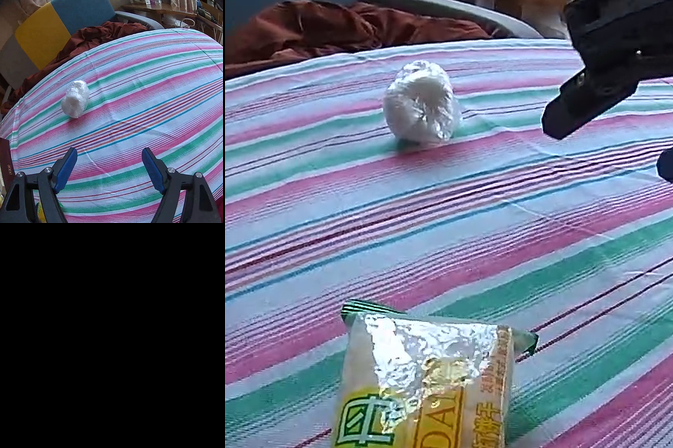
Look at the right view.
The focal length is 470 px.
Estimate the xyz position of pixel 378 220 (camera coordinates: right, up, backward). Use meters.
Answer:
(-0.032, 0.002, -0.213)

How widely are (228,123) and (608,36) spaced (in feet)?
0.84

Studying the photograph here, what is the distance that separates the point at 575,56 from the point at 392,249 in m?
0.45

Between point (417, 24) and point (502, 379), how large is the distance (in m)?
0.69

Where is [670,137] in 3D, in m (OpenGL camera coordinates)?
(0.188, 0.085, -0.370)

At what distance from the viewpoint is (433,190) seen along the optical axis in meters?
0.24

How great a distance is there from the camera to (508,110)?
1.152 ft

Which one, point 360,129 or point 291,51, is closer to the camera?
point 360,129

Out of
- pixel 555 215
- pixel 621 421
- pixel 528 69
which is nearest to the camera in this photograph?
pixel 621 421

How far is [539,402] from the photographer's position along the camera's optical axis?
0.14 m

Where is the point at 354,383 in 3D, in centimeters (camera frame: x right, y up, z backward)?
(-2.3, -3.8, -10.7)

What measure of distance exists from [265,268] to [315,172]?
81mm

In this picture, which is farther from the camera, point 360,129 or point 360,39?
point 360,39

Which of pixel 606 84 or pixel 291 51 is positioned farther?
pixel 291 51

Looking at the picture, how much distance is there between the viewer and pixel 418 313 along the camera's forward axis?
0.543ft

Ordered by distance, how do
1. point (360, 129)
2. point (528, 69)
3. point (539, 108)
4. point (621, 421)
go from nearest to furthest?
point (621, 421) < point (360, 129) < point (539, 108) < point (528, 69)

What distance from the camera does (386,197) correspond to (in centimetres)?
23.0

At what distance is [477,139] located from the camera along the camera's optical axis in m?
0.30

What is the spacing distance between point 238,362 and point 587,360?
4.78 inches

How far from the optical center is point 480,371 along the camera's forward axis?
0.11 metres

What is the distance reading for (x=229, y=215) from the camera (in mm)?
209

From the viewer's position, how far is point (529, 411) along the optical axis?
0.14m

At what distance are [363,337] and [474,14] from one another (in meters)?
0.75
